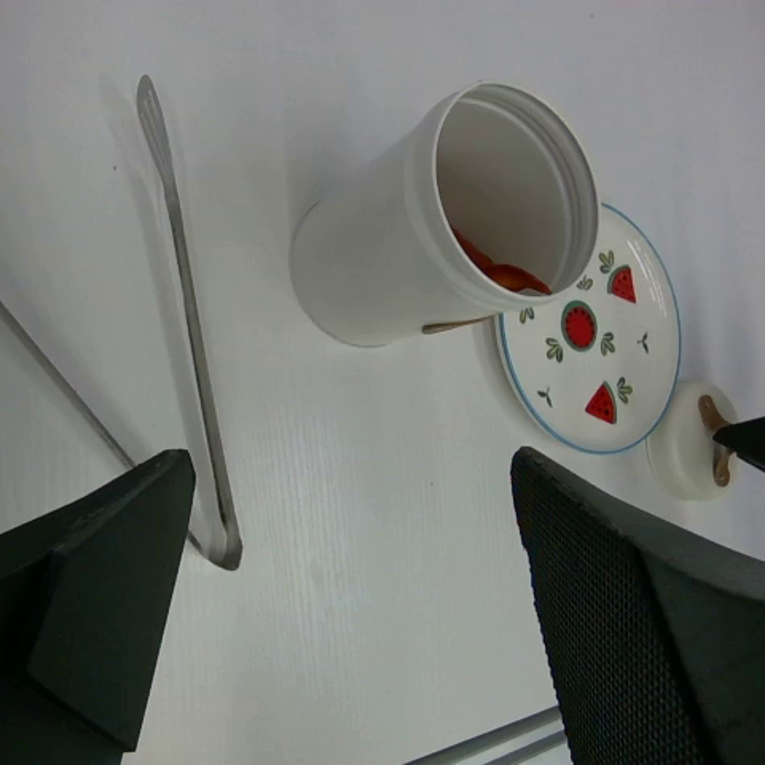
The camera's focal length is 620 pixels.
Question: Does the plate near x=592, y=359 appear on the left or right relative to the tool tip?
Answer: Right

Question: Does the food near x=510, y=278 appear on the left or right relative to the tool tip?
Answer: Right

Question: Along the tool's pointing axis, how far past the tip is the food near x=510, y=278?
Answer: 146 millimetres

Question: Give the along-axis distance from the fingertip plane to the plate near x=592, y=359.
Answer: 261 millimetres

